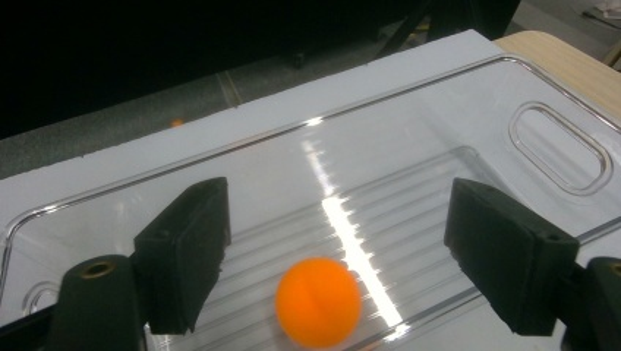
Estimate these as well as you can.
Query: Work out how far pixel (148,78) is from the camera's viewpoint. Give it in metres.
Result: 1.189
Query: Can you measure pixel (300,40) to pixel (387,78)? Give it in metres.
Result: 1.173
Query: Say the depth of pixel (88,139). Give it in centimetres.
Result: 118.4
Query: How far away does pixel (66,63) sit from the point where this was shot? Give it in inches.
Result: 40.7
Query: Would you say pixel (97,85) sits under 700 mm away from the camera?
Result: No
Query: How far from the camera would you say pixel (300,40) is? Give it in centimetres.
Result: 134.7
